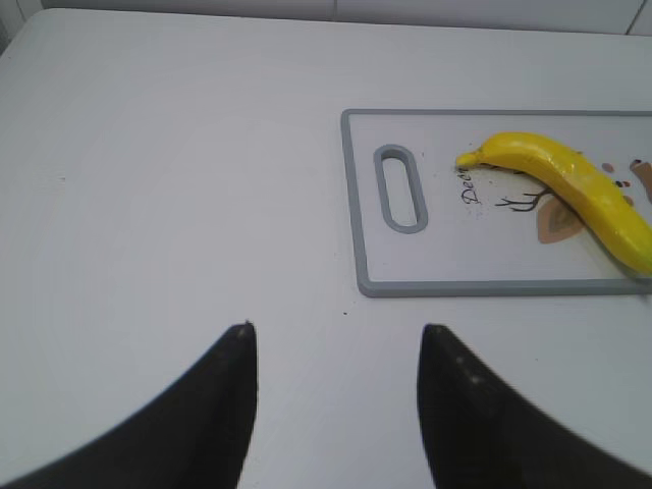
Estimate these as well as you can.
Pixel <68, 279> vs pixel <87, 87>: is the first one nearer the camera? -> Yep
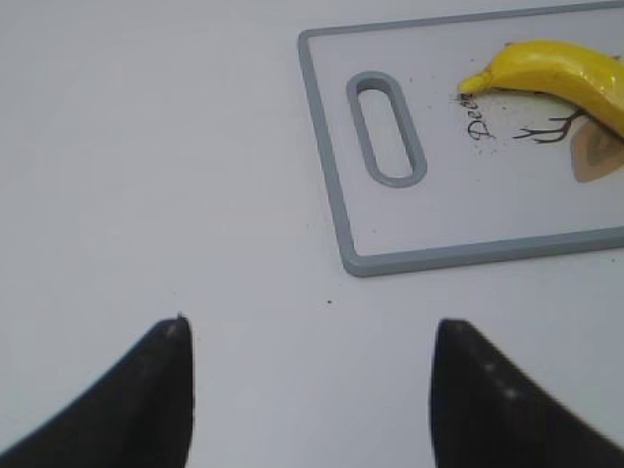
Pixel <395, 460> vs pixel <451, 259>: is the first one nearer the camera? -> Yep
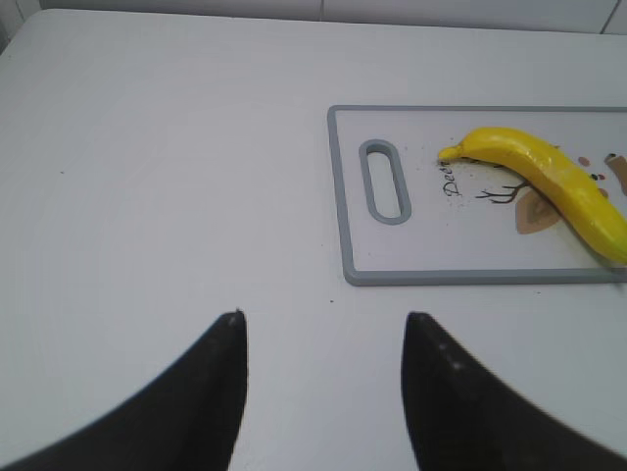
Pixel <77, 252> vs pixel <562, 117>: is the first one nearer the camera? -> Yep
